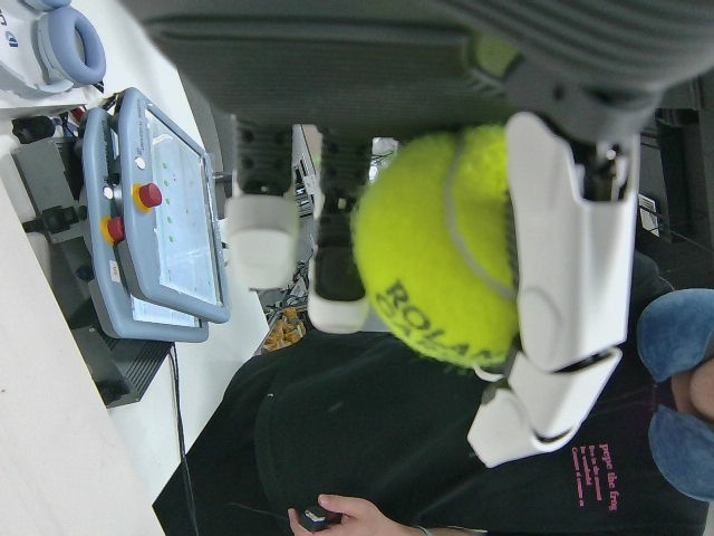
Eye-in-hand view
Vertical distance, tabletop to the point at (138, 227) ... 66 millimeters
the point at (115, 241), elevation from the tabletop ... 43 millimeters
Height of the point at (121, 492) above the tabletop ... 0 millimeters
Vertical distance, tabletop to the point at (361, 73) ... 362 millimeters
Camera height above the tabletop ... 364 millimeters
